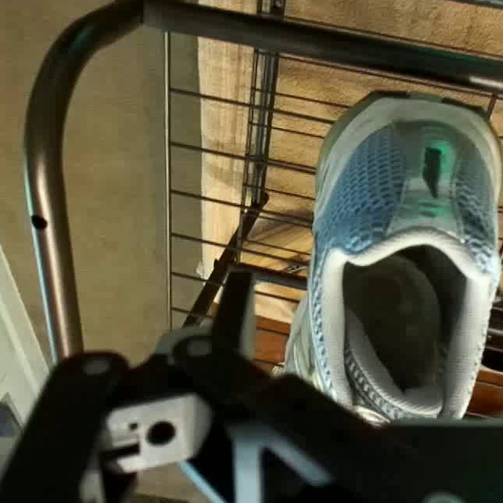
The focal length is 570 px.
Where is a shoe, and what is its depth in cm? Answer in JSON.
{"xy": [389, 329], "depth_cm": 27.7}
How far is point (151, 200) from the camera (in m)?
1.698
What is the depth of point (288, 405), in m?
0.091
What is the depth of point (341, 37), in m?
0.255
